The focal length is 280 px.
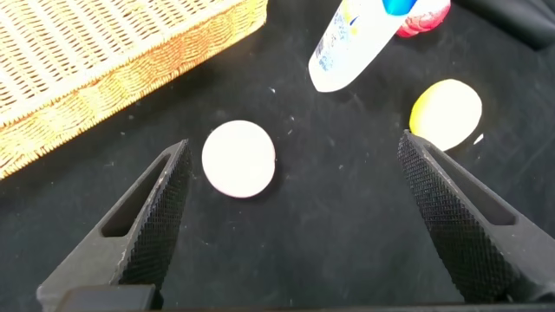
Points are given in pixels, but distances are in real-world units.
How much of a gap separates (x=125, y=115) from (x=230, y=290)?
0.191m

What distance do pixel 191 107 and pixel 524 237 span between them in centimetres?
26.7

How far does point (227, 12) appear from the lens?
0.256 metres

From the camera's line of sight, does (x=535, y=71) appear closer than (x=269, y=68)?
No

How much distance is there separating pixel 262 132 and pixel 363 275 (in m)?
0.170

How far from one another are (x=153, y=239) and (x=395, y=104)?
319 millimetres

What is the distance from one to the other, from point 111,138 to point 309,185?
196mm

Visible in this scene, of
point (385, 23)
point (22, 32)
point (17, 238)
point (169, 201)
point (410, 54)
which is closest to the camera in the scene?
point (169, 201)

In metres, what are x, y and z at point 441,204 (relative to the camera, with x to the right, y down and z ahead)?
(0.056, 0.017, 0.092)

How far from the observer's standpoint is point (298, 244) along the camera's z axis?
266 millimetres

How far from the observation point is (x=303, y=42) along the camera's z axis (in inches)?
12.98

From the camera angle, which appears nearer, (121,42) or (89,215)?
(89,215)

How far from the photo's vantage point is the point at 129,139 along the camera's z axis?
0.870 feet

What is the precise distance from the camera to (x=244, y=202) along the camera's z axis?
26.9 cm

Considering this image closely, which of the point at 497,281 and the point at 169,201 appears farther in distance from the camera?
the point at 169,201

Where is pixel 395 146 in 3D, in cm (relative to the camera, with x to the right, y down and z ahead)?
(14.0, -0.9, 31.7)

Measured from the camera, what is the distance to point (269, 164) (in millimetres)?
248

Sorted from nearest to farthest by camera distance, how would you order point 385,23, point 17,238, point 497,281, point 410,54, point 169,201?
point 497,281 → point 169,201 → point 385,23 → point 17,238 → point 410,54

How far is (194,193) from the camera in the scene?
263 millimetres

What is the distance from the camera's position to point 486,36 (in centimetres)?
39.2

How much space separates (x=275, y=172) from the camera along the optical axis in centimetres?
28.1

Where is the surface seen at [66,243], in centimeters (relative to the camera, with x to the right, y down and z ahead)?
(-17.3, 7.4, 23.3)

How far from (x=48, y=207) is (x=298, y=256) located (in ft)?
0.736
